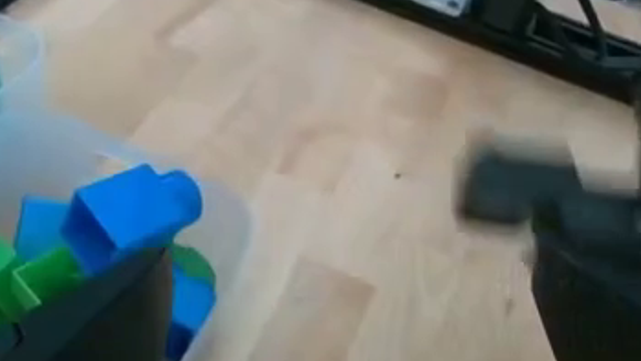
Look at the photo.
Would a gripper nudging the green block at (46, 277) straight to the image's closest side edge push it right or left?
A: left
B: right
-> A
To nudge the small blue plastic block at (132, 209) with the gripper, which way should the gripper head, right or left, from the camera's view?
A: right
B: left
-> B
